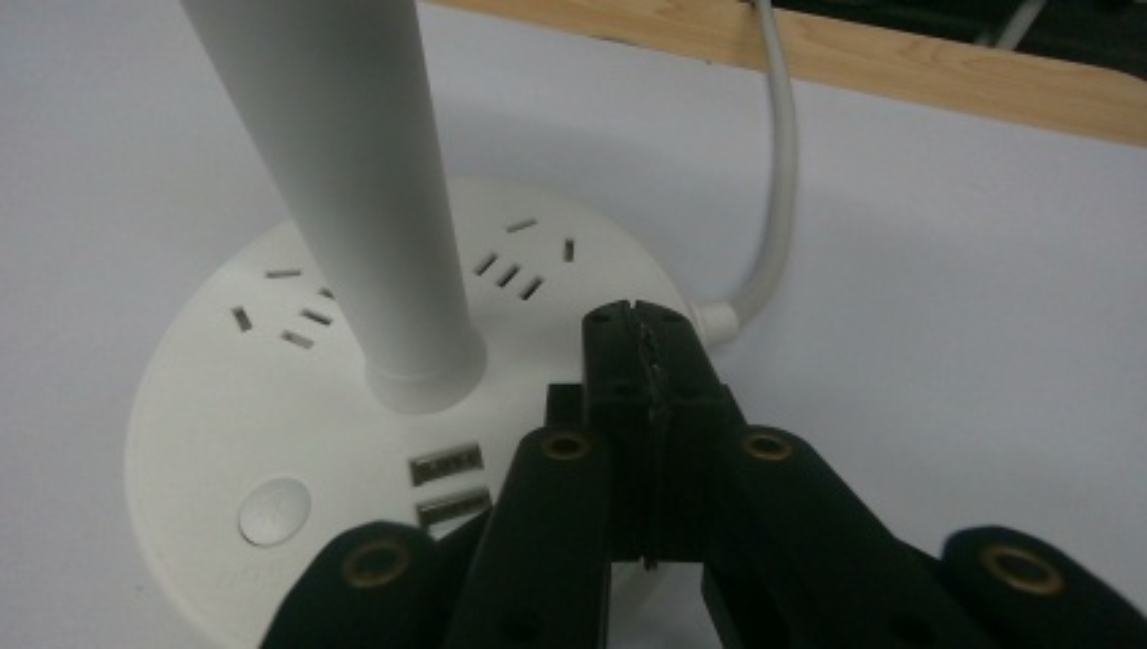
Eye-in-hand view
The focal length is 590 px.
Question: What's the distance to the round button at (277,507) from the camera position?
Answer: 104mm.

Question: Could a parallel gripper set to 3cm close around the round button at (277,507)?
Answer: Yes.

